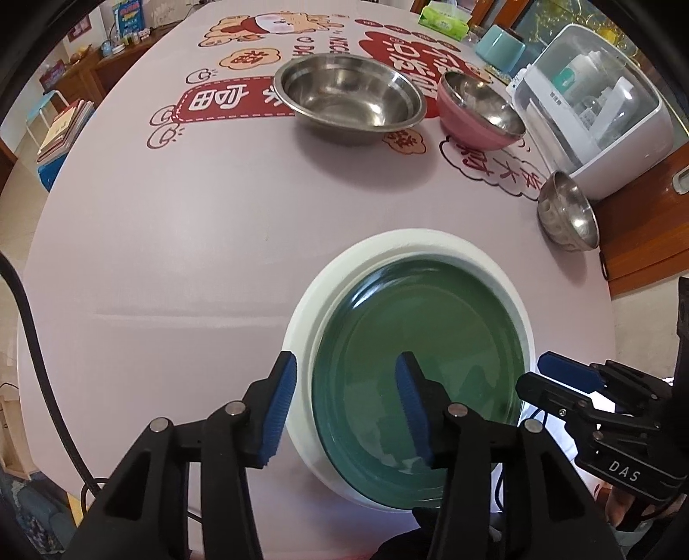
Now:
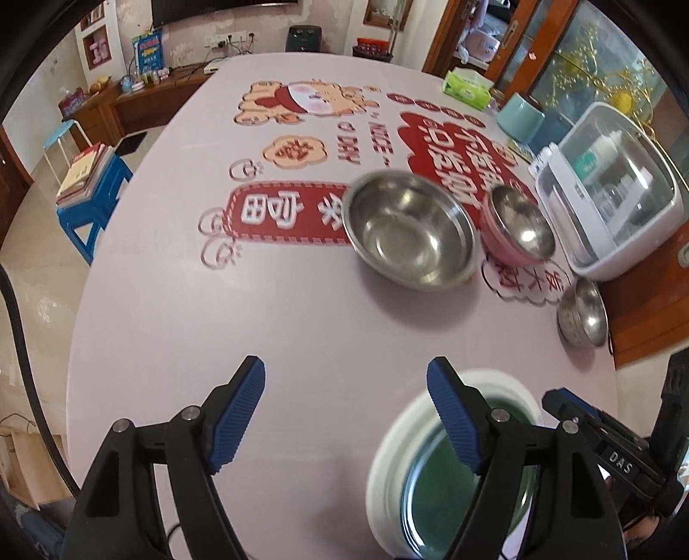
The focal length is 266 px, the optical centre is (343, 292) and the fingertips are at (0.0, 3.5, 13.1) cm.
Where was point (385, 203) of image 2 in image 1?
[326, 82]
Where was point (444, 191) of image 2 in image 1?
[390, 68]
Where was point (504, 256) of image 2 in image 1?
[465, 132]
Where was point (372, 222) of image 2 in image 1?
[313, 97]
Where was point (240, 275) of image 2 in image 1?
[179, 149]
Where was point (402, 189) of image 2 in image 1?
[345, 68]
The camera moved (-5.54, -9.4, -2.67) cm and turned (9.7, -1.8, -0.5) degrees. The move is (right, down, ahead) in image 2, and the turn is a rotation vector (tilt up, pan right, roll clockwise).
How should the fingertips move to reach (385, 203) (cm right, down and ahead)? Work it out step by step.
Same point in image 1: (326, 82)
Lens distortion: too large to triangulate
Depth ~ 29.1 cm
Right of the camera ~ 4.8 cm
Down from the camera ~ -10.3 cm
Offset = (right, down, depth) - fingertips = (4.8, -10.3, 29.1) - (0.0, 3.5, 13.1) = (4.8, -13.8, 16.0) cm
If I closed now, would that point be between the fingertips? no
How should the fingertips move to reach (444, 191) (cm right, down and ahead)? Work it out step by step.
Same point in image 1: (390, 68)
Lens distortion: too large to triangulate
Depth ~ 28.1 cm
Right of the camera ~ 11.9 cm
Down from the camera ~ -11.9 cm
Offset = (right, down, depth) - fingertips = (11.9, -11.9, 28.1) - (0.0, 3.5, 13.1) = (11.9, -15.4, 15.0) cm
If I closed now, would that point be between the fingertips? no
